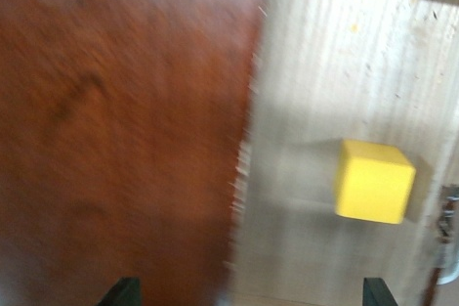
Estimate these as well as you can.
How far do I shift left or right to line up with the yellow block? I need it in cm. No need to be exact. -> 8 centimetres right.
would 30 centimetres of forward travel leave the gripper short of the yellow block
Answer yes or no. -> No.
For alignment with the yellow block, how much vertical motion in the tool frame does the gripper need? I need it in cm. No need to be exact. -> 3 centimetres up.
